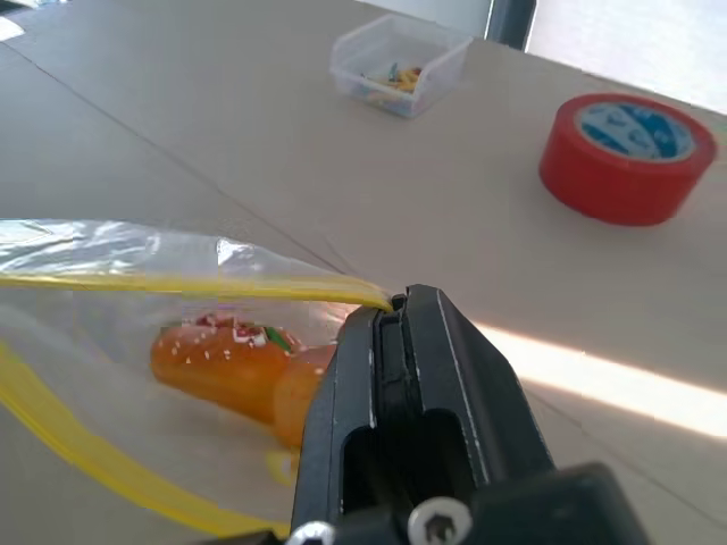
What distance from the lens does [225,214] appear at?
0.303m

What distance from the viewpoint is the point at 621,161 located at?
1.004 feet

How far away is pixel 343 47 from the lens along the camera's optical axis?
1.501 feet

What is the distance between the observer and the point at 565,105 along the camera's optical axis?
1.144ft

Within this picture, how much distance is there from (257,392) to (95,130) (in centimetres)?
29.3

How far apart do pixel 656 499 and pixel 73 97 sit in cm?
49.9

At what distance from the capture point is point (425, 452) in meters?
0.062

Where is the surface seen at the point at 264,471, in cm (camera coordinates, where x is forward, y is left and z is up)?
(18.9, 4.0, -8.4)

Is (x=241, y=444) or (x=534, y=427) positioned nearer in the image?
(x=534, y=427)

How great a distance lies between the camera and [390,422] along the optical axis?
0.211 ft

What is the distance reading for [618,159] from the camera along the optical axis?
1.007 ft

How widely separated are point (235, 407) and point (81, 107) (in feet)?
1.089

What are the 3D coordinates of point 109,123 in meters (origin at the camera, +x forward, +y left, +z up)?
(0.368, 0.205, 0.124)

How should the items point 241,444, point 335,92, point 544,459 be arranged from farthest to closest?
point 335,92
point 241,444
point 544,459

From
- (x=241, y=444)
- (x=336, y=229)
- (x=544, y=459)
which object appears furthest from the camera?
(x=336, y=229)

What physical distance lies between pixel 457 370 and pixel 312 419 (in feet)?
0.074

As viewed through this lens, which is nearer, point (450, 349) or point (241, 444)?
point (450, 349)

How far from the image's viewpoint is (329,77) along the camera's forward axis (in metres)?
0.447

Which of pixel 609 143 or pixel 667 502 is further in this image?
pixel 609 143

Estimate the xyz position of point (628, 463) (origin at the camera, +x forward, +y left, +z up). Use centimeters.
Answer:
(22.4, -13.6, -9.6)

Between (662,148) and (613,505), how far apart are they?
0.347 meters

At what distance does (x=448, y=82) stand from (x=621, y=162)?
0.209 metres

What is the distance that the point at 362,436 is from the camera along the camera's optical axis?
6.2cm
